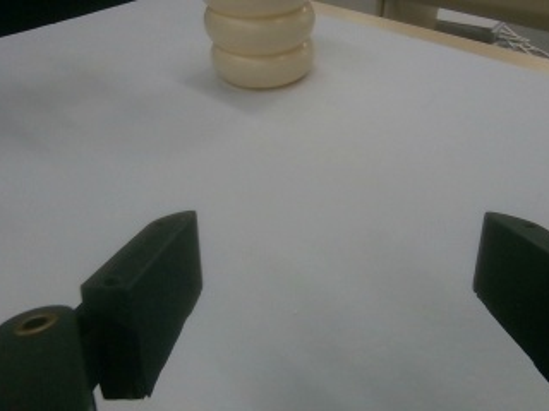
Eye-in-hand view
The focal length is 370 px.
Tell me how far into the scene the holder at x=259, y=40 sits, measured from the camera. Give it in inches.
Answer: 13
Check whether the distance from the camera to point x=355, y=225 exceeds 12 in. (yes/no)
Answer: No.
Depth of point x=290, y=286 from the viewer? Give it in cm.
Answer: 20
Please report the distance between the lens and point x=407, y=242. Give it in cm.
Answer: 22
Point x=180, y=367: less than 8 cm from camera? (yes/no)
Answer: No.
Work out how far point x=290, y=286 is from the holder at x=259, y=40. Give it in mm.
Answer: 221
